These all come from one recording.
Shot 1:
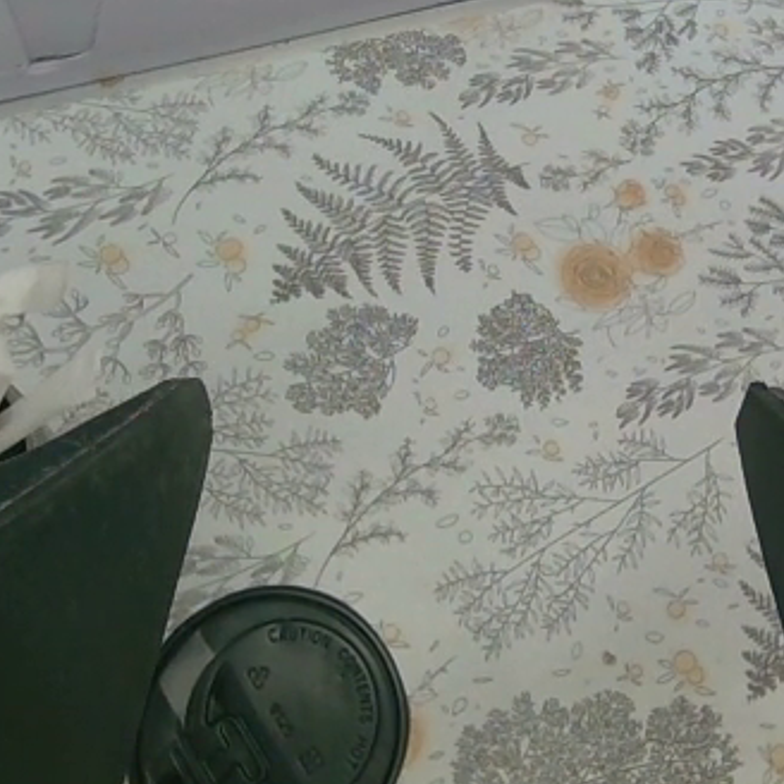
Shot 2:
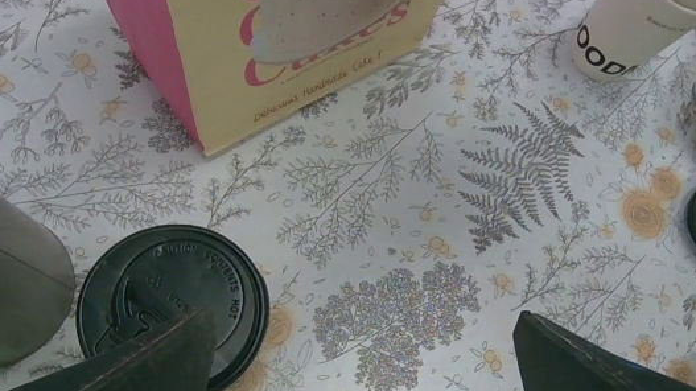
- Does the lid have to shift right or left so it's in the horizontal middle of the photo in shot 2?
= right
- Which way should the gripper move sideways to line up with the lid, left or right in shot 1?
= left
